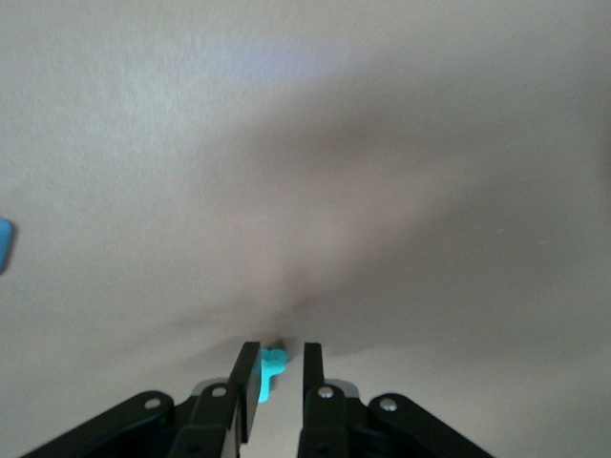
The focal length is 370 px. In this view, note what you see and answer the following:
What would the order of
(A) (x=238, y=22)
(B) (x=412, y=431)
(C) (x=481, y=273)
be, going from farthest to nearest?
(C) (x=481, y=273) → (A) (x=238, y=22) → (B) (x=412, y=431)

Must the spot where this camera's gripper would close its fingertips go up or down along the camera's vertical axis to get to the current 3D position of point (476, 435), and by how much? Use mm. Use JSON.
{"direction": "down", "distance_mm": 49}

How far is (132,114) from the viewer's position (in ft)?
0.483

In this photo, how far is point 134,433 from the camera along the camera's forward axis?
3.87 inches

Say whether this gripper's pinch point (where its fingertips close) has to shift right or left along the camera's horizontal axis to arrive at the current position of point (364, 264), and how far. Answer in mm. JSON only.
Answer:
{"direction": "right", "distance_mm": 36}

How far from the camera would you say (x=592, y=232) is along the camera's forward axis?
0.533 ft

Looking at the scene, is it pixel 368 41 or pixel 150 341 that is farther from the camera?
pixel 150 341

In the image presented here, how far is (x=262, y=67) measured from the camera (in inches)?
5.61

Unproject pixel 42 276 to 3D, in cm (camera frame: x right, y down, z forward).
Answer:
(-12.1, 2.1, 16.6)

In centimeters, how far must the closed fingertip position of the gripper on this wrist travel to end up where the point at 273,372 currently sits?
0.9

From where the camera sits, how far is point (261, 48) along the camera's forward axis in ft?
0.461

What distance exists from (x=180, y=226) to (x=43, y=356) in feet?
0.323

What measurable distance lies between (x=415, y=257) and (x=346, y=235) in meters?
0.033

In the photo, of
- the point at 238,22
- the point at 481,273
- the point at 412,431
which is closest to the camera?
the point at 412,431

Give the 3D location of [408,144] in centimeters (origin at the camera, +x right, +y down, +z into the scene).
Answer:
(4.1, -3.5, 15.1)

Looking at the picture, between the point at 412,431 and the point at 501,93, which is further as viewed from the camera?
the point at 501,93

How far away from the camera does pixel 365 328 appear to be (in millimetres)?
175

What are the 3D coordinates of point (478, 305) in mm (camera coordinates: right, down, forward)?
(80, 35, 172)

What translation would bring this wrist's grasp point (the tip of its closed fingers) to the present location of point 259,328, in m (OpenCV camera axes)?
(-0.012, -0.013, 0.011)

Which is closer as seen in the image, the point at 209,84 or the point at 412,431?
the point at 412,431

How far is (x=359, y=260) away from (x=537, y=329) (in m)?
0.095

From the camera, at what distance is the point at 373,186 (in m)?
0.156

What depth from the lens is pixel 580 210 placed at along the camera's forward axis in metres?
0.160

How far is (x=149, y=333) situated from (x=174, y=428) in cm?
7.7

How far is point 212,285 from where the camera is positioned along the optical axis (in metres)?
0.168

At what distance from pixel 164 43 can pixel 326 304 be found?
127 mm

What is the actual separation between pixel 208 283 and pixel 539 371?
168 millimetres
